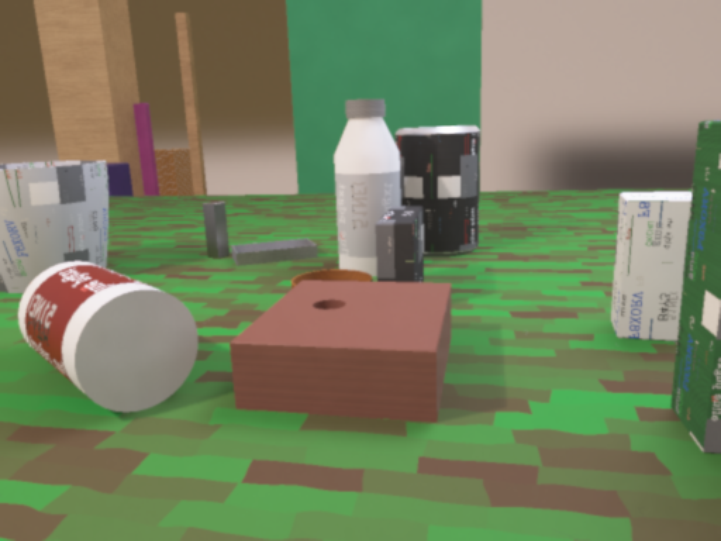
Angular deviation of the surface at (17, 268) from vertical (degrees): 11
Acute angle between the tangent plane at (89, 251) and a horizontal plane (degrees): 80
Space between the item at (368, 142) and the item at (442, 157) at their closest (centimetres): 2.8
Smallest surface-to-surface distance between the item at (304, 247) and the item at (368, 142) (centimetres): 4.2
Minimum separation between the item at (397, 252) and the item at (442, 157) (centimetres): 7.6
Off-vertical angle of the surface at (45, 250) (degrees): 9
